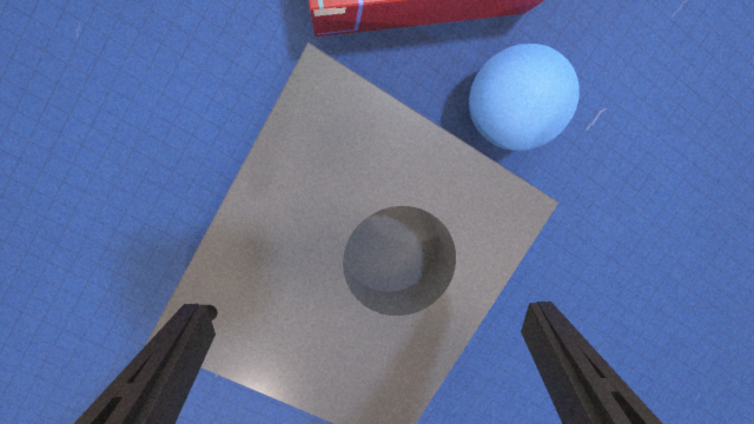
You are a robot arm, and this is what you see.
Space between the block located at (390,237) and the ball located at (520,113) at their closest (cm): 0.8 centimeters
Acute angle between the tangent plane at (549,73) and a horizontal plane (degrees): 20 deg
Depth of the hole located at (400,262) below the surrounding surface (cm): 2.4 centimeters
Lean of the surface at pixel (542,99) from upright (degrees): 81 deg
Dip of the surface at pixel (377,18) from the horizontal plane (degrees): 90 deg
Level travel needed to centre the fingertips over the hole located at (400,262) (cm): 1.6 centimeters
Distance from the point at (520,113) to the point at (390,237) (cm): 7.2 centimeters
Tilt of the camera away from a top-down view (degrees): 13 deg
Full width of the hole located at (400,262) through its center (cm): 4.4 centimeters
